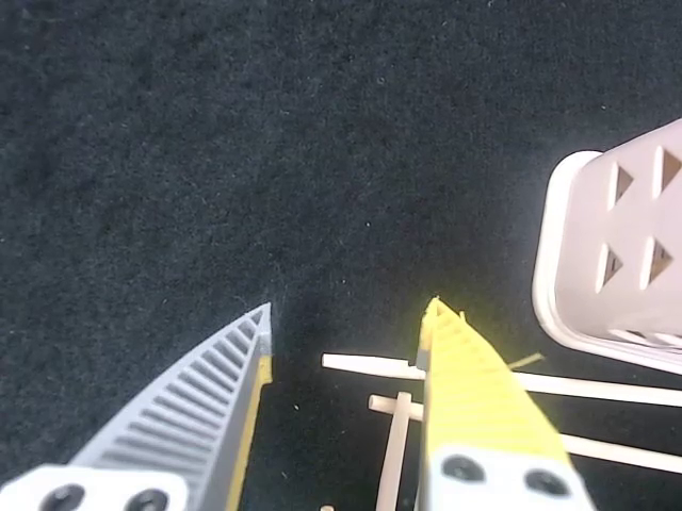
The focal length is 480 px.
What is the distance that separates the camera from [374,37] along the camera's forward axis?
0.565 ft

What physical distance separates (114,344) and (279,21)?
0.117 metres

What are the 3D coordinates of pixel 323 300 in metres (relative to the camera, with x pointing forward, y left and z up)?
(0.155, 0.002, -0.017)

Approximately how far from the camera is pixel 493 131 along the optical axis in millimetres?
176

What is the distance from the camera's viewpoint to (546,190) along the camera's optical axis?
0.178 m

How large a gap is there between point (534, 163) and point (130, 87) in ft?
0.462

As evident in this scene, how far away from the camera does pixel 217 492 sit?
79mm

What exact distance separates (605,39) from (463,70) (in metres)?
0.065

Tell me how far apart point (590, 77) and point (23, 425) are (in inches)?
8.87

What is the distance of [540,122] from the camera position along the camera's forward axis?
181mm

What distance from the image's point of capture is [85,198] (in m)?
0.145

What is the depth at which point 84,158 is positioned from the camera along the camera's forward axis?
0.147 meters

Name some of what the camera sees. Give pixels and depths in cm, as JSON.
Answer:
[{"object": "basket", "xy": [607, 267], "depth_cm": 14.4}]

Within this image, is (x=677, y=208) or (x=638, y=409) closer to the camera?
(x=677, y=208)

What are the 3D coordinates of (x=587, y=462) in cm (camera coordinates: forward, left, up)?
(16.6, -8.8, -7.3)

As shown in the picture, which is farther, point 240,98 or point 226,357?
point 240,98

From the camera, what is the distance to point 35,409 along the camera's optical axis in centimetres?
13.5

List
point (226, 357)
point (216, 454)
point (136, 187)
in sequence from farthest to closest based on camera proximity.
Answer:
point (136, 187), point (226, 357), point (216, 454)
